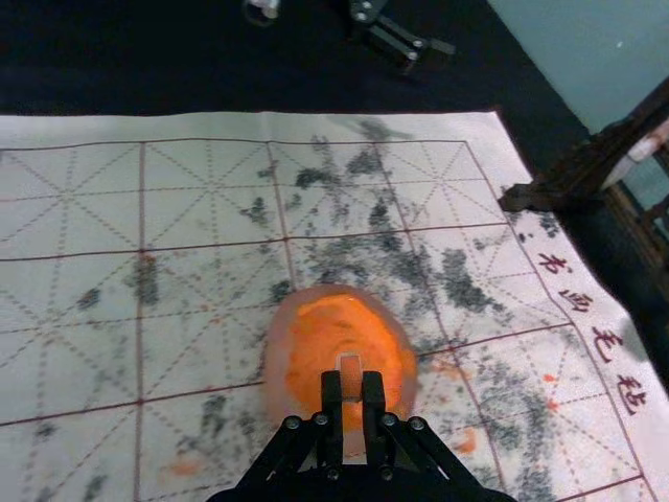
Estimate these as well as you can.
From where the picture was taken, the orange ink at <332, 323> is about 10.3 inches away.
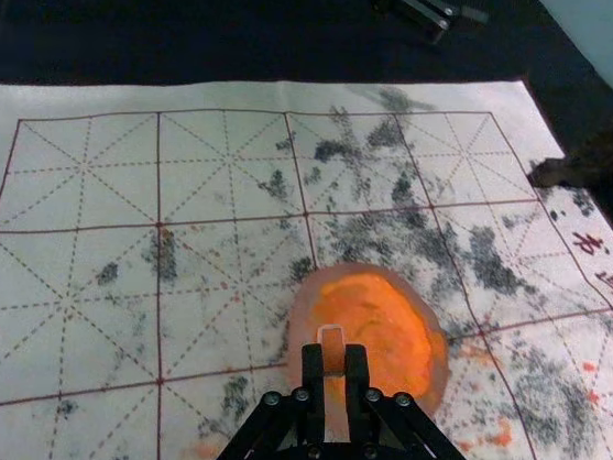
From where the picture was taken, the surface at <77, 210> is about 11.0 inches away.
